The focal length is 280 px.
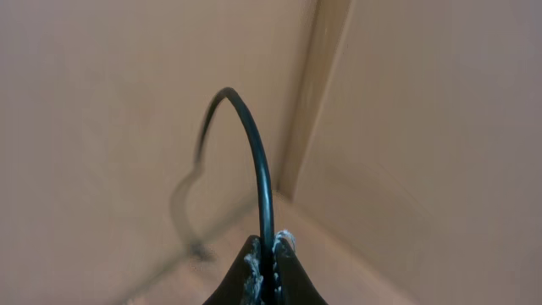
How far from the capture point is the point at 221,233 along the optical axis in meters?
0.606

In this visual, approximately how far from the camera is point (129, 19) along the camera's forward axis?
26.7cm

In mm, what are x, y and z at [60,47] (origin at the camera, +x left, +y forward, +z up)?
(185, 238, 93)

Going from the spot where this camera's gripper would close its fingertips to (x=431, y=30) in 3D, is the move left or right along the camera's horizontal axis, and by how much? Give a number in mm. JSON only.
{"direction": "right", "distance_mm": 205}

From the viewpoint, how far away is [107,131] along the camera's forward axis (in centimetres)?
31.5

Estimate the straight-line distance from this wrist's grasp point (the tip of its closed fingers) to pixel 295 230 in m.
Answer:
0.556

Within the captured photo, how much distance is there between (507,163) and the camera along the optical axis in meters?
0.354

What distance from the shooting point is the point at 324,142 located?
1.810 ft

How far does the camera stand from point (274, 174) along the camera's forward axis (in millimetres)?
688

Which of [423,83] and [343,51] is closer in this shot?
[423,83]

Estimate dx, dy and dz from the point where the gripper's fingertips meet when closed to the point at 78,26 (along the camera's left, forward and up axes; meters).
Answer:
(0.169, 0.144, 0.145)

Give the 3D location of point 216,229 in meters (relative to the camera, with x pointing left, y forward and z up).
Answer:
(0.124, 0.611, -0.169)

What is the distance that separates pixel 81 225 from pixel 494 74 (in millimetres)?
551

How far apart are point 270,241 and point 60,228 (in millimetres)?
367

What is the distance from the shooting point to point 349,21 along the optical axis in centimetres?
41.4

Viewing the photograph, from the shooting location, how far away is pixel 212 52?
36.3cm

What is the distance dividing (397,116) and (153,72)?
352 millimetres

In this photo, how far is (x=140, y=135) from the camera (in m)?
0.351

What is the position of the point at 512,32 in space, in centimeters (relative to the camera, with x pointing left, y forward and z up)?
(-26.4, 29.9, 13.2)

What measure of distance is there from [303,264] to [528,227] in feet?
1.218

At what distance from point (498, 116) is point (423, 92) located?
93 mm

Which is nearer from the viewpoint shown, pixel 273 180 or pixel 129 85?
pixel 129 85

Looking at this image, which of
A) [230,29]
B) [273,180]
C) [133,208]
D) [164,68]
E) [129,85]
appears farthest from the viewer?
[273,180]

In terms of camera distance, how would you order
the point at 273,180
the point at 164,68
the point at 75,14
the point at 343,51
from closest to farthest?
the point at 75,14, the point at 164,68, the point at 343,51, the point at 273,180

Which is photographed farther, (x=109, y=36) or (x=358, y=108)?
(x=358, y=108)

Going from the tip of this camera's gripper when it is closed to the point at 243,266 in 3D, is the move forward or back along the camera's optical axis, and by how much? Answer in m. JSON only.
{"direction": "back", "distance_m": 0.025}

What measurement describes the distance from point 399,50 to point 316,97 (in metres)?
0.169
